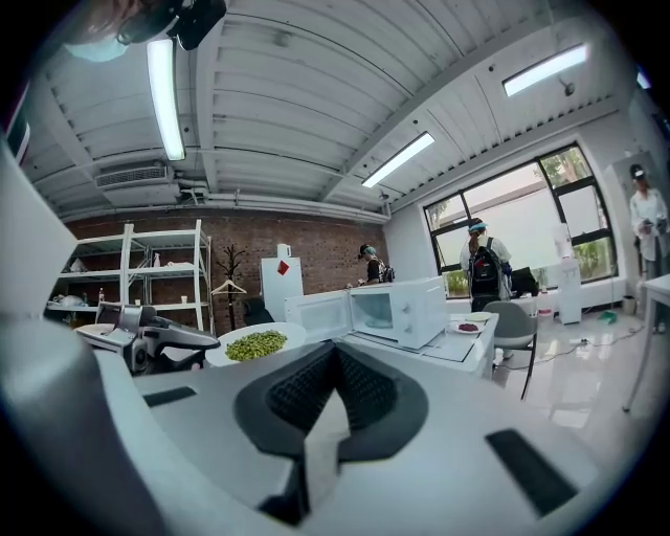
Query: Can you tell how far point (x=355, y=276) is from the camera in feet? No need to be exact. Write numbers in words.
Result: Ten feet.
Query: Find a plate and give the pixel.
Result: (x=255, y=342)
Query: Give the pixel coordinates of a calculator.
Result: Not in this picture.
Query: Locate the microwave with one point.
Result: (x=403, y=309)
